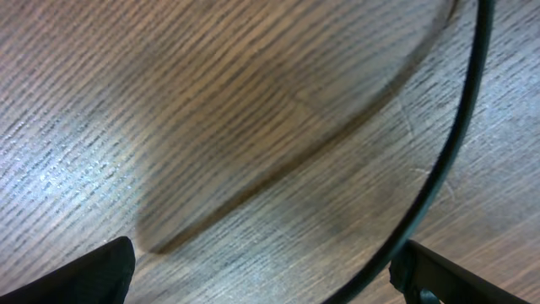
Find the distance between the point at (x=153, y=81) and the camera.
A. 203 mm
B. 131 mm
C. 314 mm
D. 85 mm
D.
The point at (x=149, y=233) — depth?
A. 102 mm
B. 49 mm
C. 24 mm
A.
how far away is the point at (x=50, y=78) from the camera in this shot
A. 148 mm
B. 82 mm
B.
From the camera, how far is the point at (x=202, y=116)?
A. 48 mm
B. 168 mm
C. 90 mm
C.
